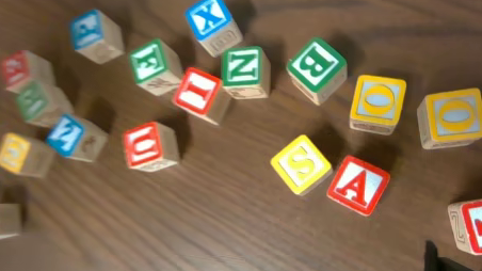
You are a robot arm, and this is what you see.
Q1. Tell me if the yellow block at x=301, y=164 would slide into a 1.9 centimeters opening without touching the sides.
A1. Nope

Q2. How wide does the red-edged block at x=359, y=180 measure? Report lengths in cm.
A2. Approx. 2.9 centimeters

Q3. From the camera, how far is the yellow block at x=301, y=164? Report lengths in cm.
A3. Approx. 22.8 centimeters

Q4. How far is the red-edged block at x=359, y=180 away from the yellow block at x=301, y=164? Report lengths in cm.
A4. Approx. 3.8 centimeters

